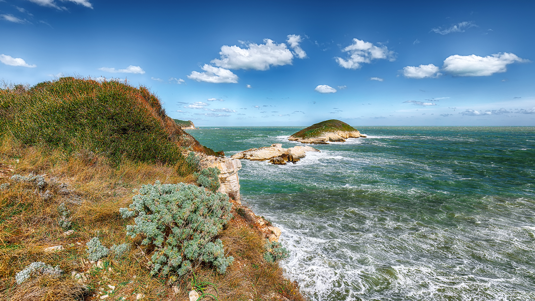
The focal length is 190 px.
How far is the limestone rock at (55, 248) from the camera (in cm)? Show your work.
Opposite edges: (44, 250), (63, 247)
Actual span ≈ 34.4 cm
Span in the image = sqrt((63 - 44)^2 + (250 - 247)^2) = 19 px
Distance = focal length * actual span / span in the image = 190 * 34.4 / 19 = 344.0 cm
